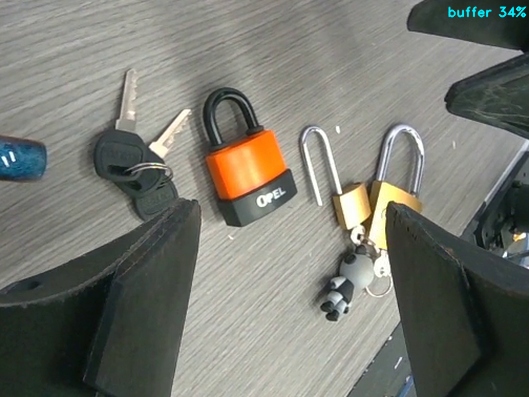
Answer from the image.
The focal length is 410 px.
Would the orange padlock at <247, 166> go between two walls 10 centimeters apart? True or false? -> True
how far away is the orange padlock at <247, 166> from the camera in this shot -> 22.1 centimeters
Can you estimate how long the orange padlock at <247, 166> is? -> 7.2 centimeters
